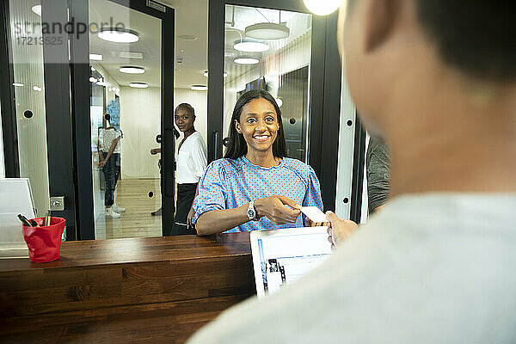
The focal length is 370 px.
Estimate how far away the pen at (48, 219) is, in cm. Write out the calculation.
Opposite edges: (48, 209), (47, 226)
Actual size across the view ≈ 5.0 cm
Size in the image = √((48 - 47)² + (226 - 209)²) = 17 px
Depth = focal length · actual size / size in the image = 370 · 5.0 / 17 = 108.8 cm
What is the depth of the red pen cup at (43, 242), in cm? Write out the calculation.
Opposite edges: (43, 217), (43, 263)
Actual size across the view ≈ 13.5 cm
Size in the image = 263 - 217 = 46 px
Depth = focal length · actual size / size in the image = 370 · 13.5 / 46 = 108.6 cm
